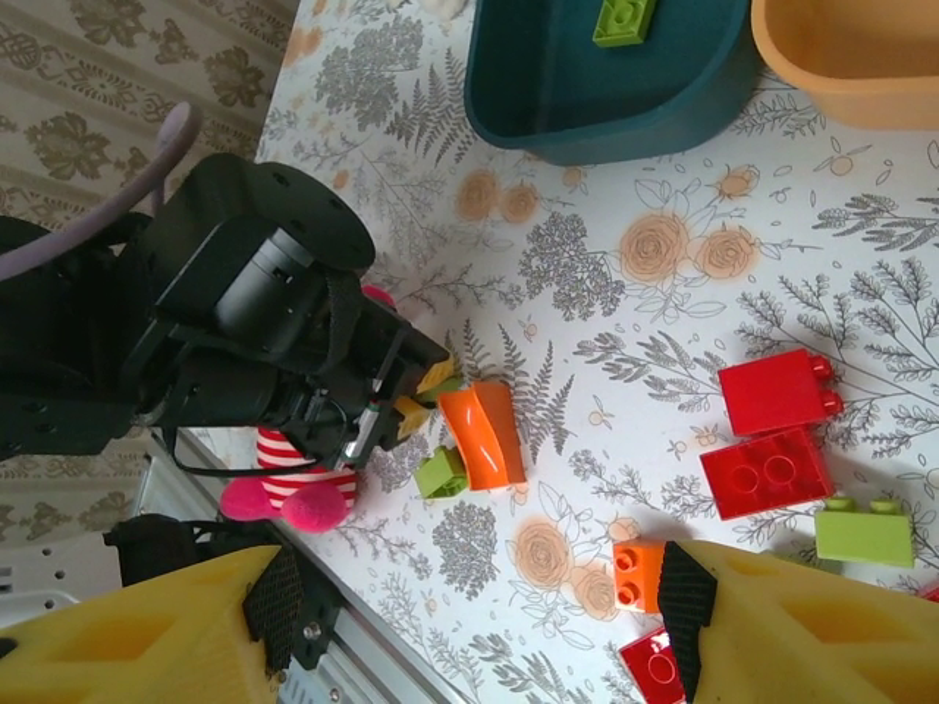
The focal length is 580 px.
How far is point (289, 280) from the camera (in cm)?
20.8
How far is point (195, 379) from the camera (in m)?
0.233
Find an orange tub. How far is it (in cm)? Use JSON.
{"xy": [861, 55], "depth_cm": 27.0}
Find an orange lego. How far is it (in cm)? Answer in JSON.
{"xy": [637, 558], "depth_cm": 28.2}
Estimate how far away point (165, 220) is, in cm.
20.9
